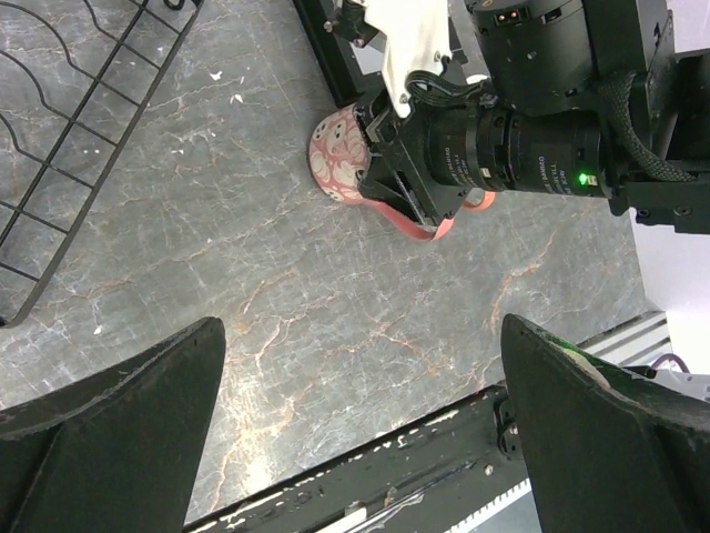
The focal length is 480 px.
Distance, point [251, 470] to point [277, 88], in centimeters?
around 33.4 cm

Say how far point [375, 138] is from point [705, 166]. I need it in centimeters.
around 16.0 cm

Compare point [705, 166] with point [251, 470]: which one is closer to the camera?
point [705, 166]

Tell me how far into the scene point [277, 88] sits, measured from the camera. I need it in centimeters.
around 44.0 cm

Checking: how far is point [375, 138] from my camera right now, in centimeters?
around 27.6 cm

Determine whether point [330, 57] is positioned at a distance of less than 100 cm from the camera. Write 1 for yes and 0 for no.
1

What's the distance to point [448, 434] from the camera position, in centimeters?
around 50.2 cm

How far is point [549, 149] from where the picture was taken, in centimeters?
around 23.2 cm

